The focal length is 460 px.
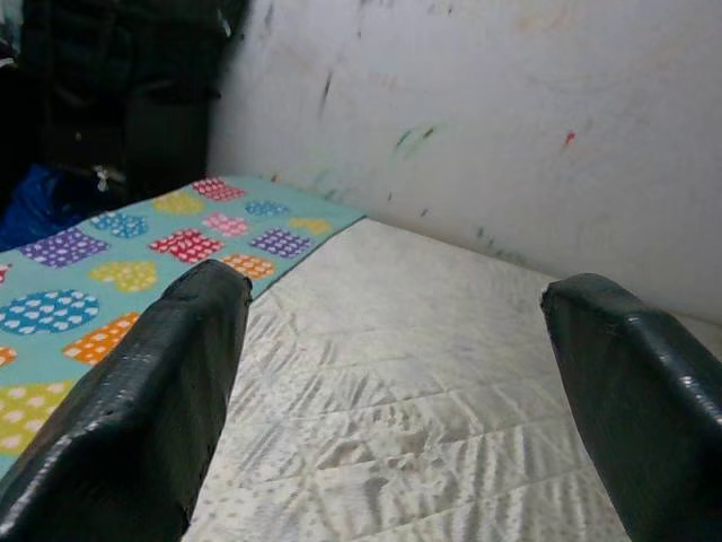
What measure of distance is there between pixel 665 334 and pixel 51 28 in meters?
1.46

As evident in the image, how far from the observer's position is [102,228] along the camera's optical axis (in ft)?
3.24

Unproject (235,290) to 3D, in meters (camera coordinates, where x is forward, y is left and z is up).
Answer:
(0.089, 0.025, -0.005)

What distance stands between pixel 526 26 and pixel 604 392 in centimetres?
129.5

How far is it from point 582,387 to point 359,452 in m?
0.56

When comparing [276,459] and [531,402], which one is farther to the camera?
[531,402]

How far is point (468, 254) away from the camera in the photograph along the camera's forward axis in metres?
1.32

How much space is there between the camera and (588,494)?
0.62m

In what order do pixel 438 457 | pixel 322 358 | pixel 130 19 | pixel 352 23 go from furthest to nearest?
pixel 352 23 → pixel 130 19 → pixel 322 358 → pixel 438 457

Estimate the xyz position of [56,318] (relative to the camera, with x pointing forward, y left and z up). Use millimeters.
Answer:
(710, 475, -82)

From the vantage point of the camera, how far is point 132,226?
3.362 feet

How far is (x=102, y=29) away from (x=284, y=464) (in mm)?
1088

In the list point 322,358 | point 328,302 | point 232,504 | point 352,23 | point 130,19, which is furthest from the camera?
point 352,23

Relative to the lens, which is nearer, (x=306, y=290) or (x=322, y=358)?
(x=322, y=358)

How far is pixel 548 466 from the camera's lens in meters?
0.65

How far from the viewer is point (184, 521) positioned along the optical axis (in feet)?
0.24

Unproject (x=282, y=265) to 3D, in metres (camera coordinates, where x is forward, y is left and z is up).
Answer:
(1.010, 0.178, 0.000)

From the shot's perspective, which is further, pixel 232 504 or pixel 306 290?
pixel 306 290

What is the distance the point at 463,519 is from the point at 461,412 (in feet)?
0.61

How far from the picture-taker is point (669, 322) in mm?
72

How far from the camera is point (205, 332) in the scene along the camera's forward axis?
7.3cm

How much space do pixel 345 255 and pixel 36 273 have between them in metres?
0.62

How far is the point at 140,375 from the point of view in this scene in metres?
0.06
